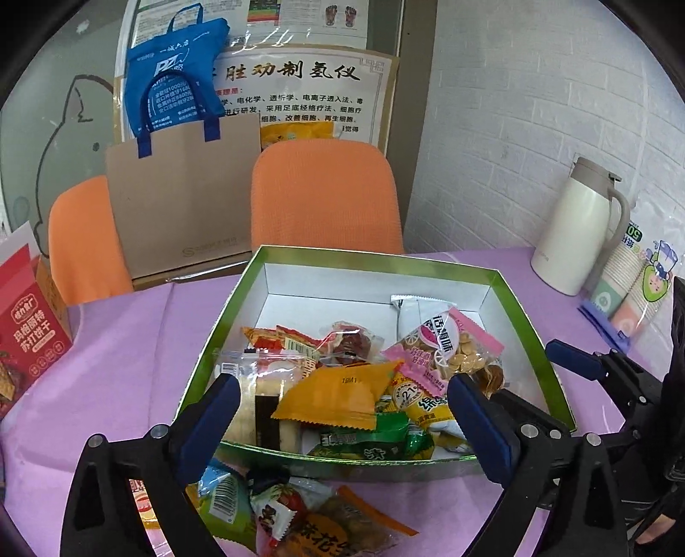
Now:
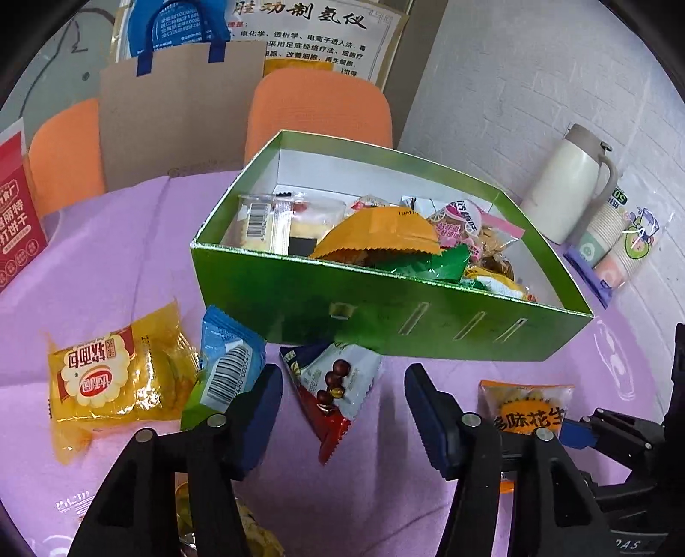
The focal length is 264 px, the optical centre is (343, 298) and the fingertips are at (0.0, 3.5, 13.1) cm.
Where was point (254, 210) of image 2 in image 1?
[225, 369]
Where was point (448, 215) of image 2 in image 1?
[420, 338]
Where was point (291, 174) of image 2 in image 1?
[281, 284]
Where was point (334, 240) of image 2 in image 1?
[286, 406]
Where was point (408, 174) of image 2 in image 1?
[396, 274]
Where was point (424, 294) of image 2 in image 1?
[357, 468]
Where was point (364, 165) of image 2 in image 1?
[350, 272]
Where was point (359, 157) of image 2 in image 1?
[344, 266]
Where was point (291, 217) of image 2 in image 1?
[256, 377]
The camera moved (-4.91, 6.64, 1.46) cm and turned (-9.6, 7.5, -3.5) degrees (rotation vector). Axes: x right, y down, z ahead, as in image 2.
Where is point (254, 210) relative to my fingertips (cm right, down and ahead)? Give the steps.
In image 1: (225, 369)
Lens distortion: too large to triangulate
Depth by eye ≈ 14.5 cm
Right of the camera ≈ -5.3 cm
Down from the camera ≈ -5.3 cm
From the fingertips = (right, down, depth) - fingertips = (-5.3, -5.3, 14.5) - (0.0, 3.5, 13.1) = (-5.3, -8.8, 1.4) cm
Between the fingers? no
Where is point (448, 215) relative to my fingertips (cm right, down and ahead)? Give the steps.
In image 1: (420, 338)
Lens distortion: too large to triangulate
Depth by eye ≈ 19.4 cm
Right of the camera ≈ 8.4 cm
Down from the camera ≈ -6.7 cm
From the fingertips = (right, down, depth) - fingertips = (8.4, -6.7, 19.4) - (0.0, 3.5, 13.1) = (8.4, -10.2, 6.3) cm
Between the fingers? no
